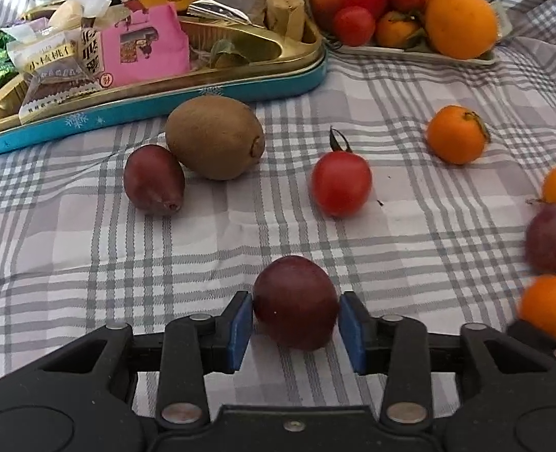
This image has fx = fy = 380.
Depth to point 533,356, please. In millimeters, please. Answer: Somewhere near 72 millimeters.
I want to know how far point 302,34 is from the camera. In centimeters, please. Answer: 28.0 centimeters or so.
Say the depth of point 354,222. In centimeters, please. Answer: Somewhere near 21.4 centimeters.
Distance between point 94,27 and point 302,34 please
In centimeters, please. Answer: About 16.9 centimeters.
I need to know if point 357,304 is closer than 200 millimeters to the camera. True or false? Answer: True
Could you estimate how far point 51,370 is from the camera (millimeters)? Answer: Depth: 73 millimeters.
